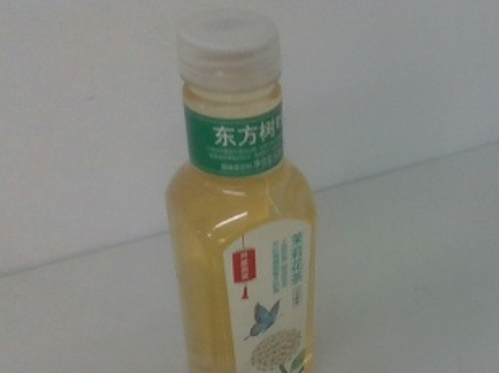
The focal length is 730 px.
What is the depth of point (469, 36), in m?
0.57
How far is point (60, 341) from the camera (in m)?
0.45
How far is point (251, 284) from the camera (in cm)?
33.4
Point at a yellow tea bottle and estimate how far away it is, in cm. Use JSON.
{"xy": [244, 243], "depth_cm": 31.9}
